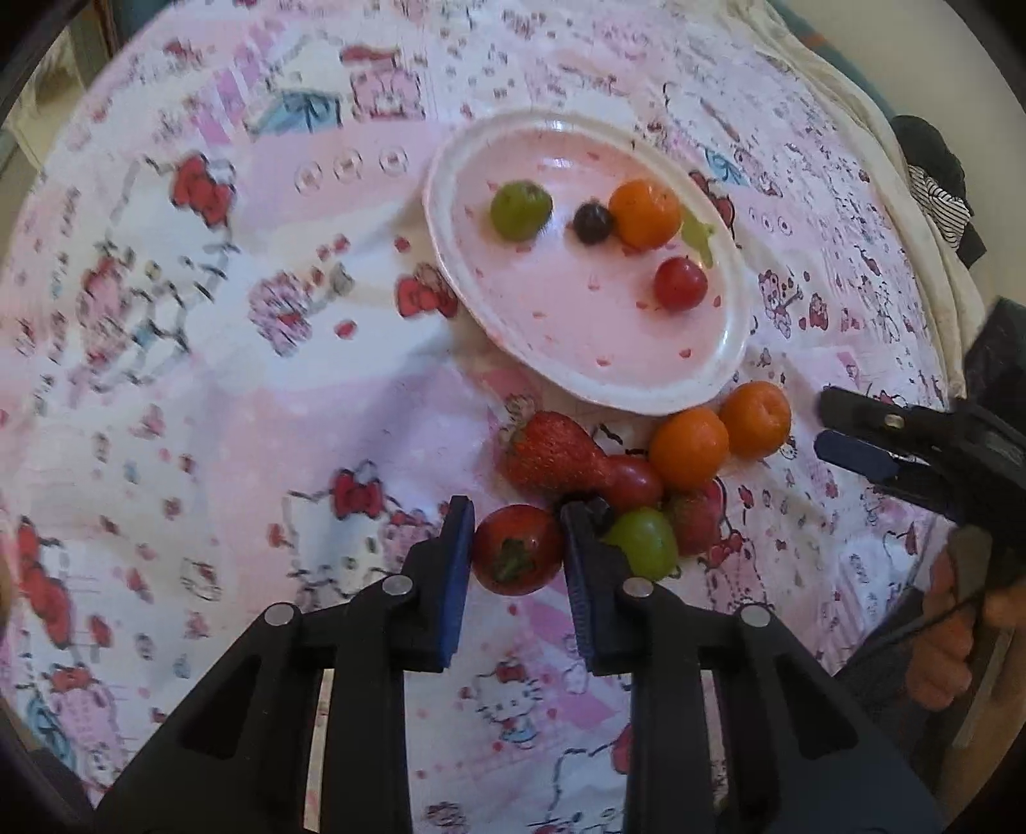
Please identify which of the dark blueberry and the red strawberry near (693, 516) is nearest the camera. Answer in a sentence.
The red strawberry is nearer the lens.

